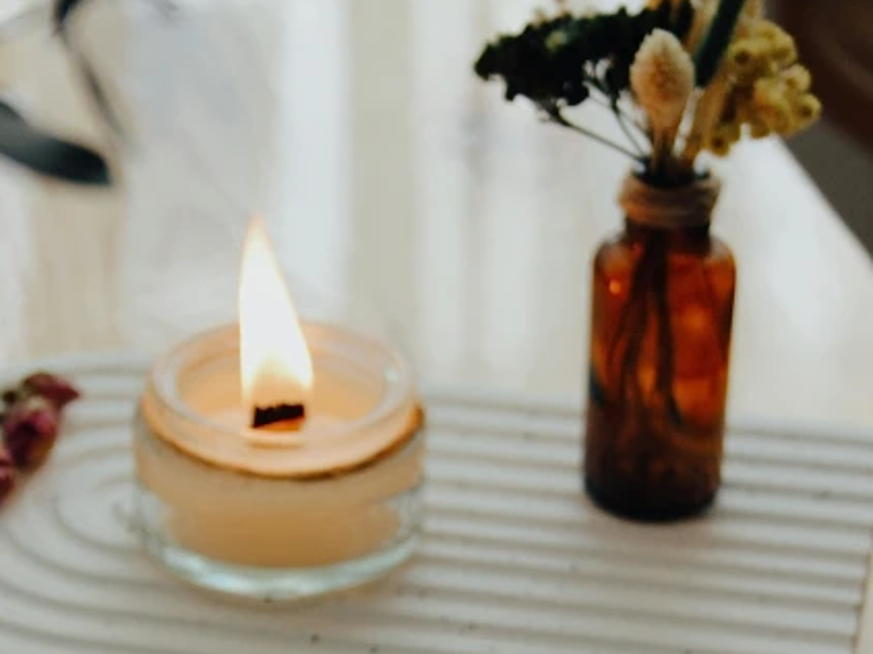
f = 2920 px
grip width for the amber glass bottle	3 cm
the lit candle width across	7 cm
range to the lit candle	68 cm
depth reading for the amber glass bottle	70 cm
